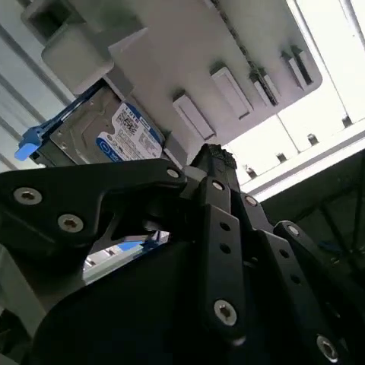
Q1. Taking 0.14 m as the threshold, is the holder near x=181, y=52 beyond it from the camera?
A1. yep

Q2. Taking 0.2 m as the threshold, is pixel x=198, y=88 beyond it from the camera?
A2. yep

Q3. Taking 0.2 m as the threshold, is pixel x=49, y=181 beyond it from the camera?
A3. nope

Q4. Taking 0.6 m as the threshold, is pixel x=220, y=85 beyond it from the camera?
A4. nope

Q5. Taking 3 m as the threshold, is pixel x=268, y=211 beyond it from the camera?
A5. nope

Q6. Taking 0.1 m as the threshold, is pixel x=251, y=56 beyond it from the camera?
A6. yep

